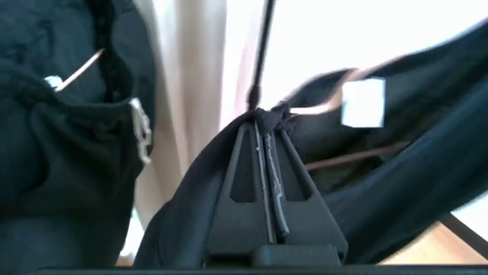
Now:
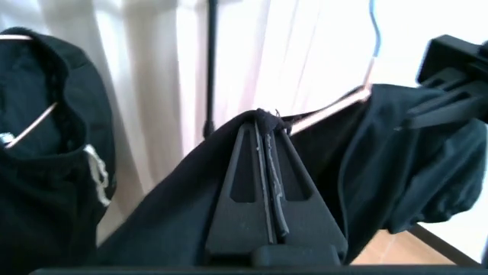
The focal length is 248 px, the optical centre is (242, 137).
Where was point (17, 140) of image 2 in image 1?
[65, 84]
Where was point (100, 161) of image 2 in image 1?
[144, 117]
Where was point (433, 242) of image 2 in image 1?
[475, 243]
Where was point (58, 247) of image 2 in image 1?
[101, 199]
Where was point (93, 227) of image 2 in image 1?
[132, 181]
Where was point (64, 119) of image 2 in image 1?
[111, 67]
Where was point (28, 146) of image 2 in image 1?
[75, 92]
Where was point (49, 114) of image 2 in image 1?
[96, 59]
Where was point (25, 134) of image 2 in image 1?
[73, 78]
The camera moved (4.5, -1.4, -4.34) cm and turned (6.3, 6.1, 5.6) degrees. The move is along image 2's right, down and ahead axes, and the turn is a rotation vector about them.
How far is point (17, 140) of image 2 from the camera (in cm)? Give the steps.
Match in image 1: (65, 84)
Lens distortion: small
With the camera's turn undone = (65, 84) rotated by (-6.3, -6.1, -5.6) degrees = (21, 129)
Parallax in y = 129 − 140 = -11 px
Pixels from centre = 129 − 137 = -8 px
Depth = (focal length × move down − pixels from centre × move ahead) / parallax = (248 × (-1.4) − (-8) × (-4.34)) / (-11) = (-347.2 − 34.72) / (-11) = -381.92 / (-11) = 34.7 cm
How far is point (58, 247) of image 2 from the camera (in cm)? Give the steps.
Match in image 1: (101, 199)
Lens distortion: small
With the camera's turn undone = (101, 199) rotated by (-6.3, -6.1, -5.6) degrees = (66, 251)
Parallax in x = 66 − 58 = 8 px, too small to triangulate
Depth ≈ 39.3 cm
